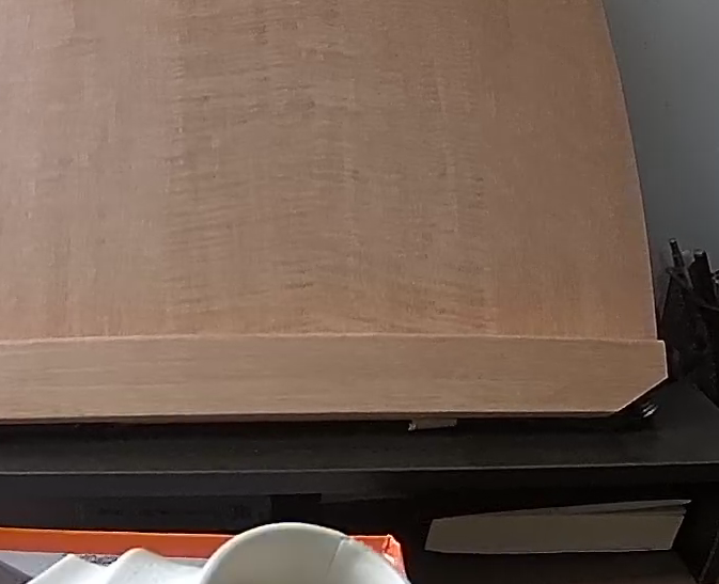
The distance between the lens and the surface at <307, 455> is 316 mm.
By my estimate, the surface at <248, 279> is 351 mm from the camera.
In this image, the depth of the surface at <497, 506> is roughly 357 mm.
The distance separating the surface at <50, 166> and the surface at <248, 279> is roughly 106 mm.
